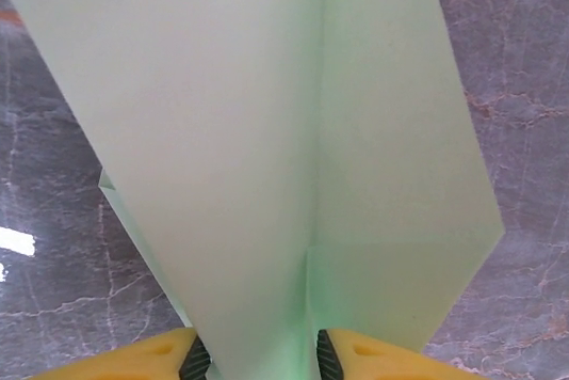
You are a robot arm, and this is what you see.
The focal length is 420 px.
Q1. Does the direction the gripper faces take it within 24 millimetres of the paper plane at (x=238, y=128)? Answer yes or no.
A1. No

Q2. How much more forward travel do the fingers need to be level with the paper plane at (x=238, y=128)? (Unit: millimetres) Number only.
A2. 15

